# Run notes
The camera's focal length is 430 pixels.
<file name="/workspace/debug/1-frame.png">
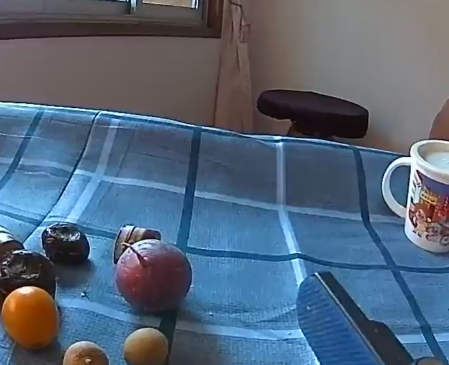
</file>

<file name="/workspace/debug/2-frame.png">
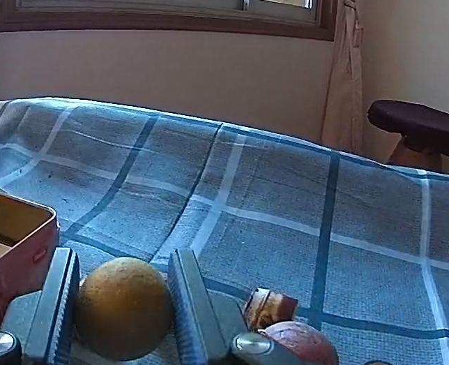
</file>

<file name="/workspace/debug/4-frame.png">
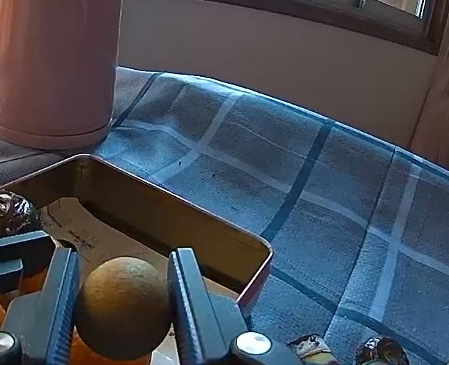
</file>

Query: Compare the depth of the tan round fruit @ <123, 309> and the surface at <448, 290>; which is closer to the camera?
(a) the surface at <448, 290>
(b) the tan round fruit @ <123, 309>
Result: (b) the tan round fruit @ <123, 309>
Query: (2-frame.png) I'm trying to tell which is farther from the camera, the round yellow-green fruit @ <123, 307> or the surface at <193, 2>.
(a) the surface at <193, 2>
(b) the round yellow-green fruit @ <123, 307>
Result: (a) the surface at <193, 2>
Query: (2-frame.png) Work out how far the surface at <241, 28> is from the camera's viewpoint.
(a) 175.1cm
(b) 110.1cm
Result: (a) 175.1cm
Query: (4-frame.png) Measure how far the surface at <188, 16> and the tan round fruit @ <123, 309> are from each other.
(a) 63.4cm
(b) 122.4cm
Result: (b) 122.4cm
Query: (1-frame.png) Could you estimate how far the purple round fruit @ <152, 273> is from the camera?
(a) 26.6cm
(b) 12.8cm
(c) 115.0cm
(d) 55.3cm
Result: (a) 26.6cm
